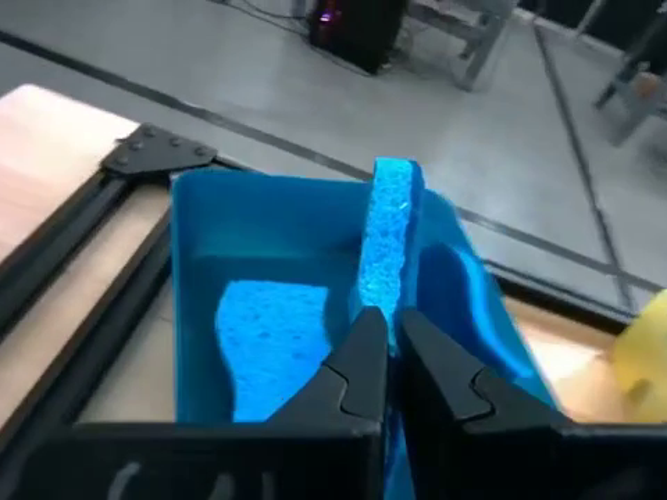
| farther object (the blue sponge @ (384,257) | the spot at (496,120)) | The spot at (496,120). |
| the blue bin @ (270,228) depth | 31 cm. |
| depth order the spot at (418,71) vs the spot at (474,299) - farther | The spot at (418,71). |
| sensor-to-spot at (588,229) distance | 220 cm. |
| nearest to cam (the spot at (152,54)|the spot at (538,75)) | The spot at (152,54). |
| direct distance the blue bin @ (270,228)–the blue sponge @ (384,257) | 21 cm. |
